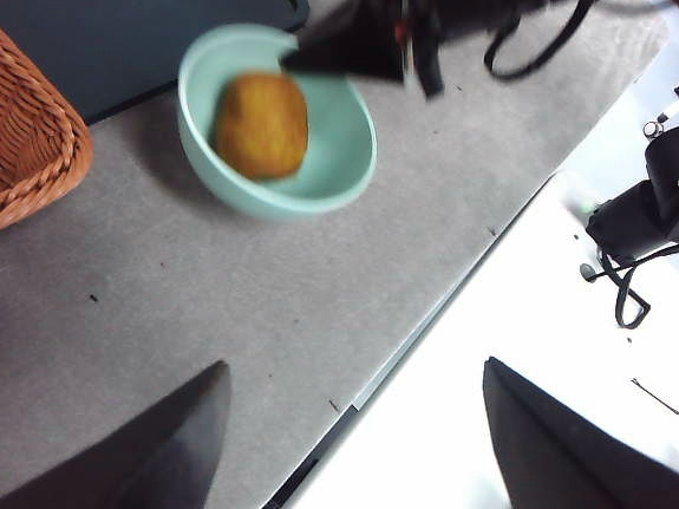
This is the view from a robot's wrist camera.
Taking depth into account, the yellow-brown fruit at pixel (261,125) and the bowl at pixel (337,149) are 6.9 centimetres apart.
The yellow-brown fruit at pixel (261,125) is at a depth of 34.4 centimetres.
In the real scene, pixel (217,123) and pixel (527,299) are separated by 28.7 centimetres, point to point.
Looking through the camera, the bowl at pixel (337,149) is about 39.3 centimetres away.
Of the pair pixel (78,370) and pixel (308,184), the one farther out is pixel (308,184).
